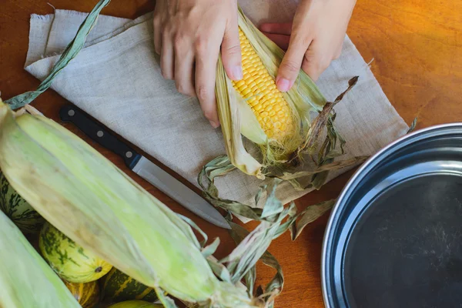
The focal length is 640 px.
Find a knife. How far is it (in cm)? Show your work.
Pixel: (144, 167)
Edge pixels: (62, 107), (230, 227)
Span in pixels = sqrt((230 - 62)^2 + (227 - 107)^2) = 206 px
Real span: about 22.9 cm
Depth = focal length * real span / span in pixels = 640 * 22.9 / 206 = 71.1 cm
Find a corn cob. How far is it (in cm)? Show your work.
Pixel: (263, 107)
Edge pixels: (240, 10), (269, 172)
Span in pixels = sqrt((269 - 240)^2 + (172 - 10)^2) = 165 px
Real span: about 17.8 cm
Depth = focal length * real span / span in pixels = 640 * 17.8 / 165 = 69.0 cm
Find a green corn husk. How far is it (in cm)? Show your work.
Pixel: (302, 114)
Edge pixels: (239, 8), (319, 186)
Span in pixels = sqrt((319 - 239)^2 + (186 - 8)^2) = 195 px
Real span: about 21.2 cm
Depth = focal length * real span / span in pixels = 640 * 21.2 / 195 = 69.6 cm
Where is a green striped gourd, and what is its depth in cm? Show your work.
Pixel: (70, 257)
Edge pixels: (40, 236), (100, 277)
Span in pixels = sqrt((100 - 40)^2 + (277 - 236)^2) = 73 px
Real span: about 6.5 cm
Depth = focal length * real span / span in pixels = 640 * 6.5 / 73 = 57.0 cm
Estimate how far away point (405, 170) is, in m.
0.698
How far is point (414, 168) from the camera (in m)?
0.700
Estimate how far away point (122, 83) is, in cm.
73.3
